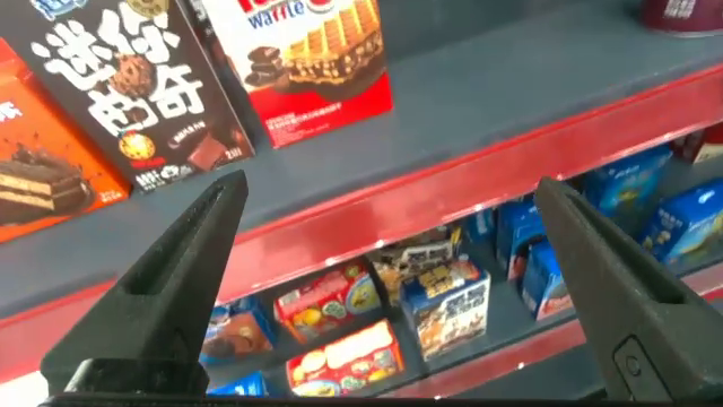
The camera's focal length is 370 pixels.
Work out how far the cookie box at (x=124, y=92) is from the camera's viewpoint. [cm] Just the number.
22.4
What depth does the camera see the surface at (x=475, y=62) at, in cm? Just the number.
31.4
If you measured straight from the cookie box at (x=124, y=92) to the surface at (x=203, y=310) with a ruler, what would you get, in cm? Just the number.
19.0
